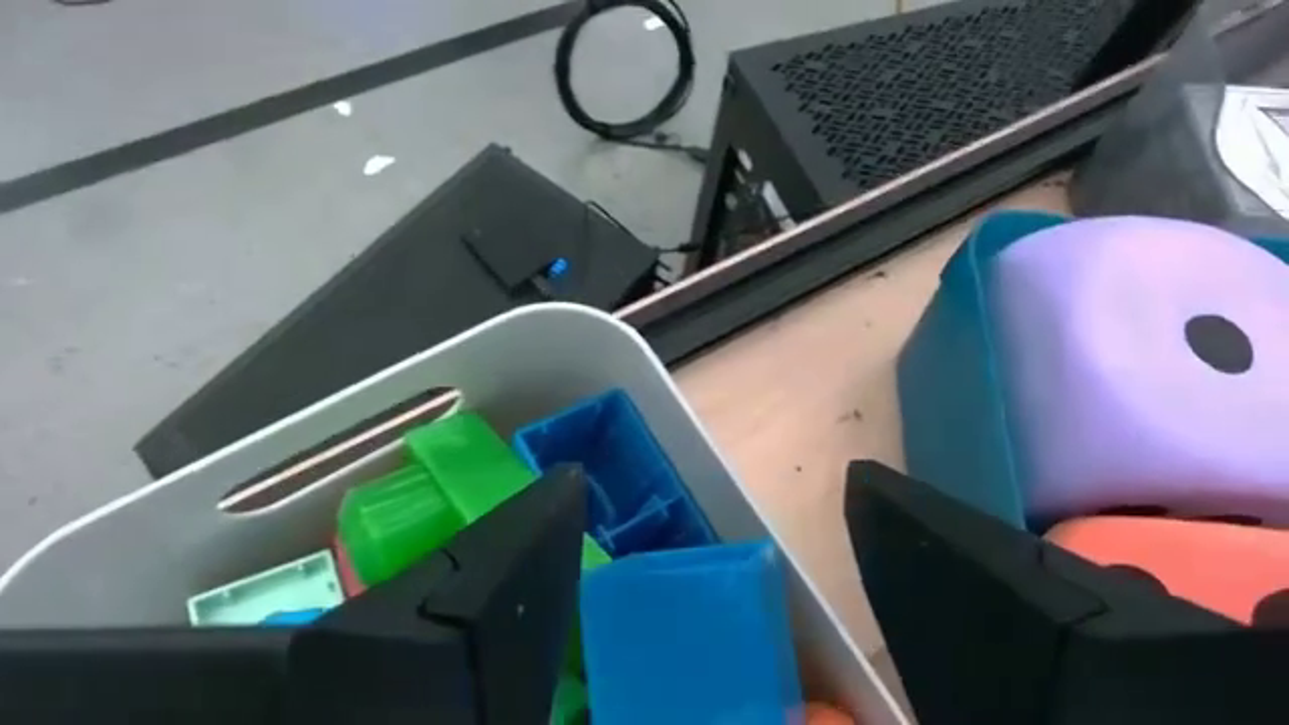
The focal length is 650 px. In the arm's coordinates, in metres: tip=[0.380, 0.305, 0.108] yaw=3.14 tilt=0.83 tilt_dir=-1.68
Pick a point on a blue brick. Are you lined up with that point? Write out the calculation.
Blue brick: pixel (675, 585)
Spot straight below the gripper: (667, 547)
Gap right in the picture: about -0.005 m
Gap up in the picture: about -0.015 m
Picture right, in the arm's axes = (cos(yaw), sin(yaw)) = (cos(3.14), sin(3.14)) = (-1.000, 0.002)
Picture up, in the arm's axes = (-sin(yaw), cos(yaw)) = (-0.002, -1.000)
Move = gap right * picture right + gap up * picture up = -0.005 * (-1.000, 0.002) + (-0.015) * (-0.002, -1.000) = (0.005, 0.015) m
Target = tip + move = (0.380, 0.305) + (0.005, 0.015) = (0.385, 0.320) m
Distance to move = sqrt(0.005^2 + 0.015^2) = 0.016 m
Lined up (within 0.02 m)? 0.016 < 0.02, so yes
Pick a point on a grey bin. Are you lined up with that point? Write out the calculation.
Grey bin: pixel (665, 403)
Spot straight below the gripper: (667, 547)
Gap right in the picture: about -0.003 m
Gap up in the picture: about 0.028 m
Picture right, in the arm's axes = (cos(yaw), sin(yaw)) = (cos(3.14), sin(3.14)) = (-1.000, 0.002)
Picture up, in the arm's axes = (-sin(yaw), cos(yaw)) = (-0.002, -1.000)
Move = gap right * picture right + gap up * picture up = -0.003 * (-1.000, 0.002) + 0.028 * (-0.002, -1.000) = (0.003, -0.028) m
Target = tip + move = (0.380, 0.305) + (0.003, -0.028) = (0.383, 0.277) m
Distance to move = sqrt(0.003^2 + (-0.028)^2) = 0.028 m
Lined up (within 0.02 m)? 0.028 >= 0.02, so no
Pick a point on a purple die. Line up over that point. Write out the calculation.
Purple die: pixel (1128, 363)
Spot straight below the gripper: (667, 547)
Gap right in the picture: about 0.107 m
Gap up in the picture: about 0.039 m
Picture right, in the arm's axes = (cos(yaw), sin(yaw)) = (cos(3.14), sin(3.14)) = (-1.000, 0.002)
Picture up, in the arm's axes = (-sin(yaw), cos(yaw)) = (-0.002, -1.000)
Move = gap right * picture right + gap up * picture up = 0.107 * (-1.000, 0.002) + 0.039 * (-0.002, -1.000) = (-0.107, -0.039) m
Target = tip + move = (0.380, 0.305) + (-0.107, -0.039) = (0.273, 0.266) m
Distance to move = sqrt((-0.107)^2 + (-0.039)^2) = 0.114 m
Lined up already (within 0.02 m)? 0.114 >= 0.02, so no
